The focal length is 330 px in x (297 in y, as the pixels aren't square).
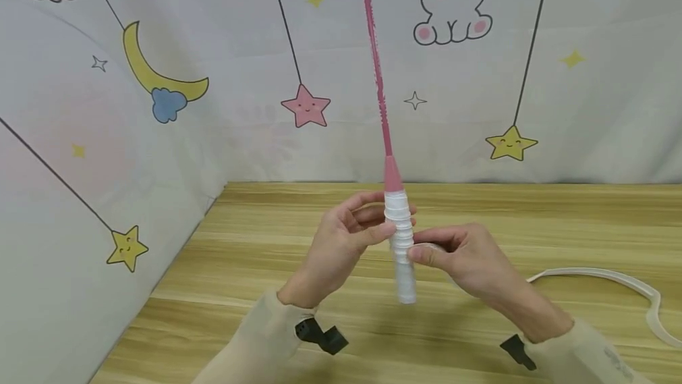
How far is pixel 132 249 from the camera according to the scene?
561 mm

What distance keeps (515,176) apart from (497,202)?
103 millimetres

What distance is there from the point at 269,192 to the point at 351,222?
443mm

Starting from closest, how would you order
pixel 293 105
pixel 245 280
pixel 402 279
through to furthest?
pixel 402 279
pixel 245 280
pixel 293 105

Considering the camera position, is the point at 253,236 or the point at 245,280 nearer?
the point at 245,280

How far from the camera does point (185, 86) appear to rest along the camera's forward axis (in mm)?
669

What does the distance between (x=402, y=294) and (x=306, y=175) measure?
458mm

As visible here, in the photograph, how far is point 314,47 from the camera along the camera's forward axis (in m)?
0.589

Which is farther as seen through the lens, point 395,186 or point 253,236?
point 253,236

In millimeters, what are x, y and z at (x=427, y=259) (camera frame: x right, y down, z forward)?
(97, 84, 371)

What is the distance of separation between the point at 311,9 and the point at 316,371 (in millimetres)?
613

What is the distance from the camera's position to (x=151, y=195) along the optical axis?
619 millimetres

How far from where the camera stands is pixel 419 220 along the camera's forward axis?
0.603 meters

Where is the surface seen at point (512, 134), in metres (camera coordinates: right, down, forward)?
(0.324, -0.121, 0.634)

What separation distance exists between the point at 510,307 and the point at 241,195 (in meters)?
0.627

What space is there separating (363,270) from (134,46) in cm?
60.3

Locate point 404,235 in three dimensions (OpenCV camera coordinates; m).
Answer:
(0.071, 0.054, 0.372)

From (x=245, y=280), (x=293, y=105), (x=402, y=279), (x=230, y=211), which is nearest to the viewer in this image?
(x=402, y=279)

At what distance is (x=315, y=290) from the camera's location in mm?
362

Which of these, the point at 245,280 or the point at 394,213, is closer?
the point at 394,213

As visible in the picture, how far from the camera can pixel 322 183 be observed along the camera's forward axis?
80.0 centimetres

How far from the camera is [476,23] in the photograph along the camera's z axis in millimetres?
514

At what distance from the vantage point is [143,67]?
0.609 metres
